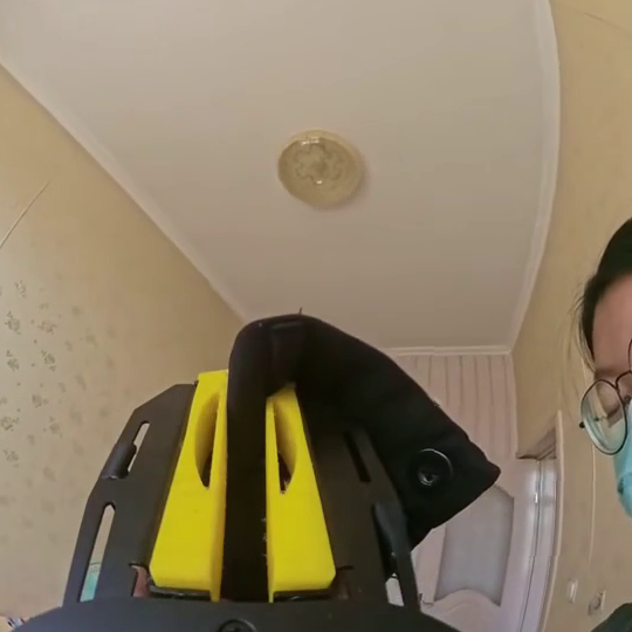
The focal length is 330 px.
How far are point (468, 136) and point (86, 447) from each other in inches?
91.53

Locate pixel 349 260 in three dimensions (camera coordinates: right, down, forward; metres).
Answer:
(0.213, -0.349, 2.087)

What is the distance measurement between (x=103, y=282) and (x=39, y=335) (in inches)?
18.33

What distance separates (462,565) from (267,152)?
2.669 m

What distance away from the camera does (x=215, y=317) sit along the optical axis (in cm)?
234.3

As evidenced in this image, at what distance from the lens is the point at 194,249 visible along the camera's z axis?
212.3cm

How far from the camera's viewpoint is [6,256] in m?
0.987

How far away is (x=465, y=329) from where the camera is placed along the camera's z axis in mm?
2393

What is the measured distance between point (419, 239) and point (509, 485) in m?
1.662

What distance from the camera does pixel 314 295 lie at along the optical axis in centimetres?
235.6

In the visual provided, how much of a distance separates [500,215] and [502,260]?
1.033ft

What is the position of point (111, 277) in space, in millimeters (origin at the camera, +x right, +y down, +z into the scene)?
(-1060, -241, 1531)

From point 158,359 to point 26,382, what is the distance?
2.647 ft

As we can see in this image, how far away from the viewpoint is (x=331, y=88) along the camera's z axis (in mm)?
1324

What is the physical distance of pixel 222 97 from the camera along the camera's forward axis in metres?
1.364

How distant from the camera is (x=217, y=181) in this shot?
1736mm

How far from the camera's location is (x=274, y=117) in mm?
1450

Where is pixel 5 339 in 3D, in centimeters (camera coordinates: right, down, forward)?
(-123.3, 3.4, 93.7)

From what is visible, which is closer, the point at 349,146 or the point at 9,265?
the point at 9,265

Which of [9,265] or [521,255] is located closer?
[9,265]

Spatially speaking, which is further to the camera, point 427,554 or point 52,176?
point 427,554
